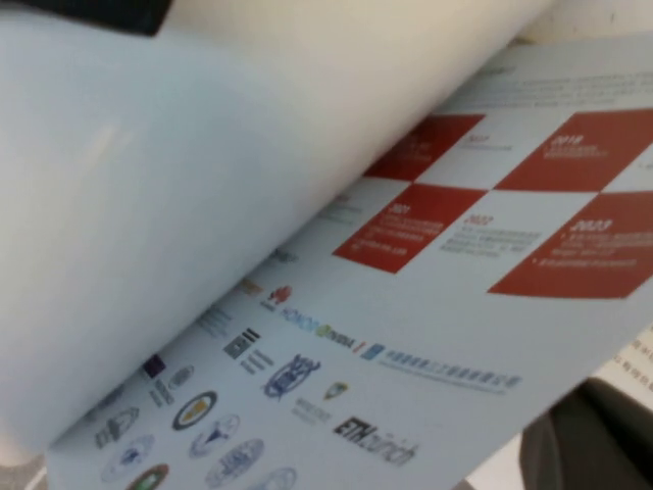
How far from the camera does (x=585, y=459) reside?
85 mm

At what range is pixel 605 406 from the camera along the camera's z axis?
9.3cm

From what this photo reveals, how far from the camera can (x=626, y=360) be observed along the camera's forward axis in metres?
0.263

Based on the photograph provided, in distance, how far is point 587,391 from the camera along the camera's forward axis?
99mm

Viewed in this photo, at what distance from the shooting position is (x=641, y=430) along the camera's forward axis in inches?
3.43

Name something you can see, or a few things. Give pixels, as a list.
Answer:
- page [429, 307]

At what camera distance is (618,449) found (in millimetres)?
86

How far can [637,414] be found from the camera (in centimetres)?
9.0
